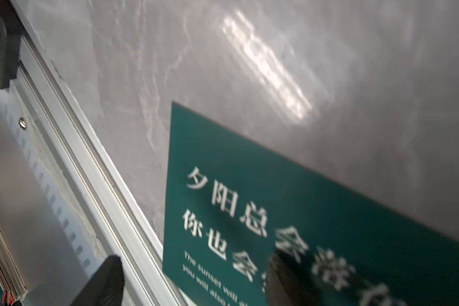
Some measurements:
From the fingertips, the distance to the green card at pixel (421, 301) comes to 6.2cm.
